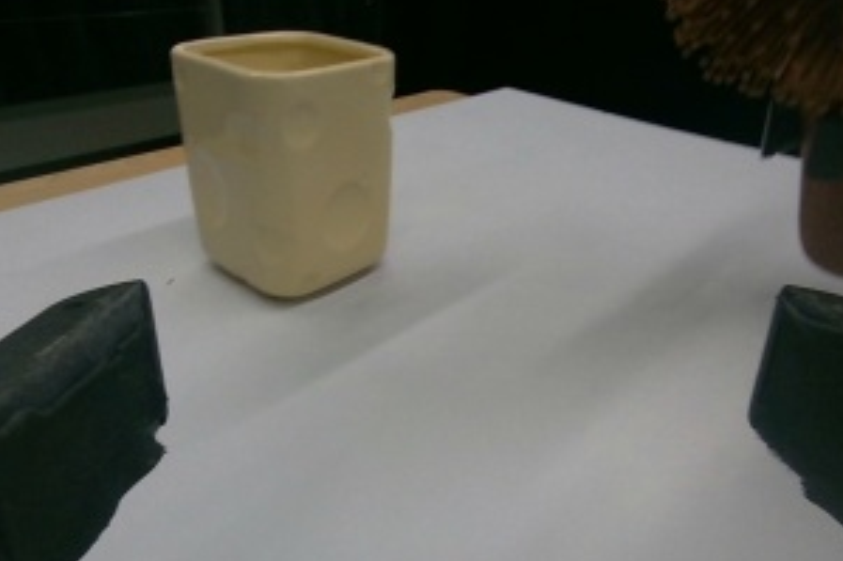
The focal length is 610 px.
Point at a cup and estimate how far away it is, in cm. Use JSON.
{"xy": [283, 91], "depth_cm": 24.4}
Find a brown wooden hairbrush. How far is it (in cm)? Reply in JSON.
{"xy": [816, 49], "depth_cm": 17.4}
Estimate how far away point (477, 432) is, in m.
0.241
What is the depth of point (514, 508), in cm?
21.1
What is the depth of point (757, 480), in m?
0.228
